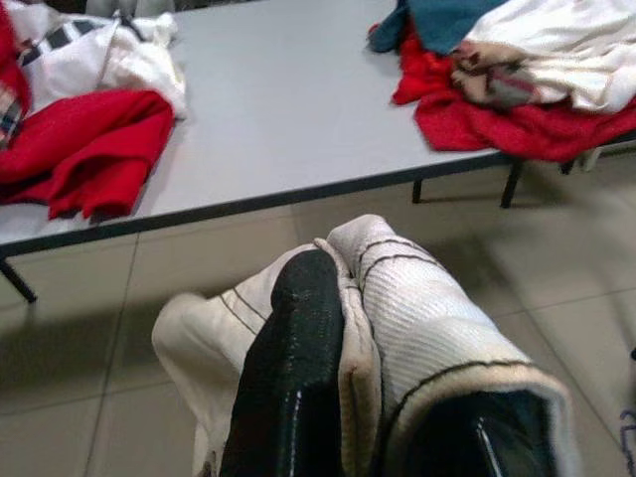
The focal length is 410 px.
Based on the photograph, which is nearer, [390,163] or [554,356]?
[390,163]

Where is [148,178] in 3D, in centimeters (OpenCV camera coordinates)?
(-16.5, -5.6, 38.6)

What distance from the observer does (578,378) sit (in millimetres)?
944

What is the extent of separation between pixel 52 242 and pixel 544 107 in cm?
46.8

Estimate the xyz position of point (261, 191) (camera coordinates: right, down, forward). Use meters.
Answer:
(-0.052, -0.040, 0.355)

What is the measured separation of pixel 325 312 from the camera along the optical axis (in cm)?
6.6

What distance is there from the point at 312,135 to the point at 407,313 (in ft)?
1.244

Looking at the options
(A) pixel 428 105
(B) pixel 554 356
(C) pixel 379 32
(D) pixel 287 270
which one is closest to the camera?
(D) pixel 287 270

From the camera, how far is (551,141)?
0.380 metres

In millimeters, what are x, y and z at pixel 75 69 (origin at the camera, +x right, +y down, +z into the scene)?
(-291, -199, 477)

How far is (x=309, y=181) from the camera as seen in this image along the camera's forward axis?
362mm

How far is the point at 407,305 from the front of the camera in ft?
0.212

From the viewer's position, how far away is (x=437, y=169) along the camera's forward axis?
379 millimetres

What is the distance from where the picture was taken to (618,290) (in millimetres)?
1100

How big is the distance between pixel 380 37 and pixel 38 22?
0.430m

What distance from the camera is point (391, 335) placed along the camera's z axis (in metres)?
0.063

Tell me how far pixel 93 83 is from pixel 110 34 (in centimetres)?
6.5

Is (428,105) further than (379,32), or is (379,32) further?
(379,32)

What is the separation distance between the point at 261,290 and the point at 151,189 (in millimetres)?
296

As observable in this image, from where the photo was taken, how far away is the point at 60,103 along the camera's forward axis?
44.2 centimetres

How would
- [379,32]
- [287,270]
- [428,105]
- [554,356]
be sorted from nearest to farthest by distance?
[287,270], [428,105], [379,32], [554,356]

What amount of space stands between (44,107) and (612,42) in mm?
635

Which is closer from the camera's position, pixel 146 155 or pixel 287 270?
pixel 287 270
